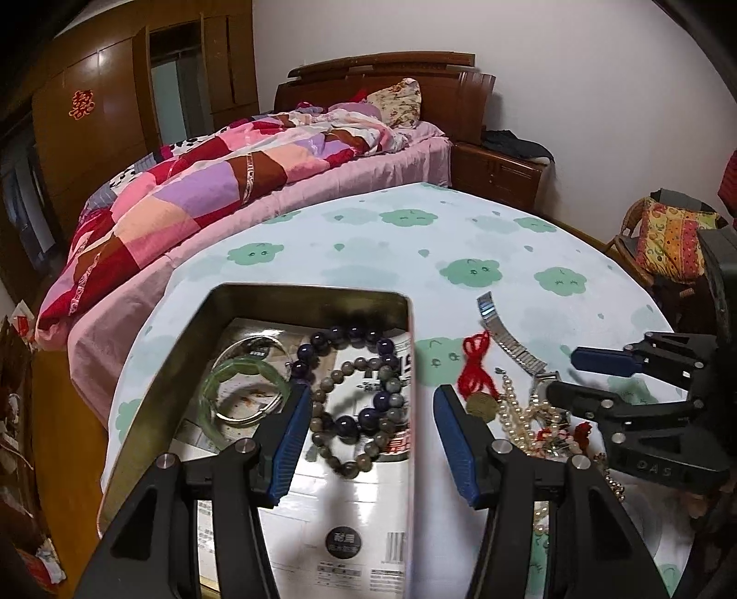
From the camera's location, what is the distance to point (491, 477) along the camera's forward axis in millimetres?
66

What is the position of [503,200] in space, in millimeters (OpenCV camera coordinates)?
(711, -633, 1322)

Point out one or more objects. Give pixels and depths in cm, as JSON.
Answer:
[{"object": "tin box", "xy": [165, 371], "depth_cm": 13.6}]

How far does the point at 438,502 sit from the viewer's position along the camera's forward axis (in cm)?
12.9

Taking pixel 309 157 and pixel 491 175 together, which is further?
pixel 491 175

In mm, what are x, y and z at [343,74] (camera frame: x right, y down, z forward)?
(-214, -1871, 1573)

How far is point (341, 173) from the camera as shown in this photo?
37.18 inches

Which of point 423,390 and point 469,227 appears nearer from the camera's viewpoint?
point 423,390

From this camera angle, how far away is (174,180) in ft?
2.171

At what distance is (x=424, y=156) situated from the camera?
3.973ft

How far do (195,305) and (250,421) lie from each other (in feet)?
0.462

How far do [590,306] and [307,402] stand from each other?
0.918 ft

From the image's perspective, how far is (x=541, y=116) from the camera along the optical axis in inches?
44.60

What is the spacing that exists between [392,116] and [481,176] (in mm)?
604

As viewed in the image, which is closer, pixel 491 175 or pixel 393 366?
pixel 393 366

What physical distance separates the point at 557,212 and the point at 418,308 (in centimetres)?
180.2

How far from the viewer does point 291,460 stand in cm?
8.2

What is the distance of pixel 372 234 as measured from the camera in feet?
1.019
